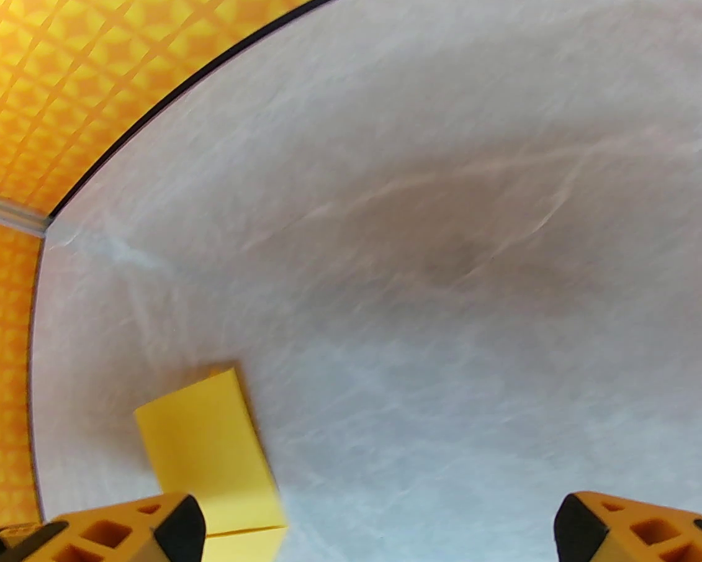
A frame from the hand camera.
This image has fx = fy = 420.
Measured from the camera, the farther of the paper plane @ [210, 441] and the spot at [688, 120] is the paper plane @ [210, 441].
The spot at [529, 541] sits 15 centimetres from the camera.
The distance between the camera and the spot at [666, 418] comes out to 13 centimetres.
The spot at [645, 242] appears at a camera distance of 16 centimetres.
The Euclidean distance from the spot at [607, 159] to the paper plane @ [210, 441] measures 30 centimetres.
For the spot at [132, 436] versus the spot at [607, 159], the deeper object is the spot at [132, 436].
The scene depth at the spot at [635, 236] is 16 centimetres.
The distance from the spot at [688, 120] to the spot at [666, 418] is 16 centimetres.
